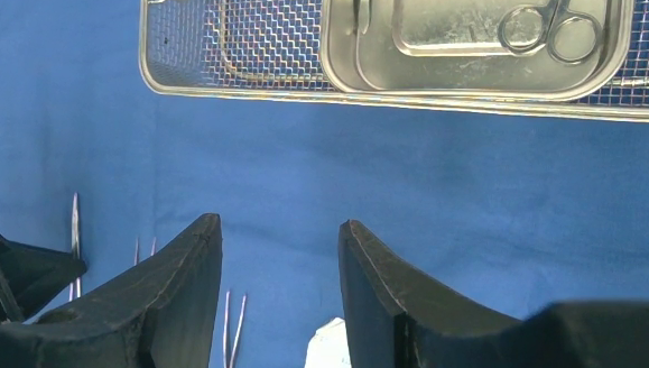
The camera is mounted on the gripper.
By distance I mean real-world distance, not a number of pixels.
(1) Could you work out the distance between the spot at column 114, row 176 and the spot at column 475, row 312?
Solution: 42.5 cm.
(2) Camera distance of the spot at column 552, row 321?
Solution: 3.8 cm.
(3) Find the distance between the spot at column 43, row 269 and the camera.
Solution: 42.2 cm.
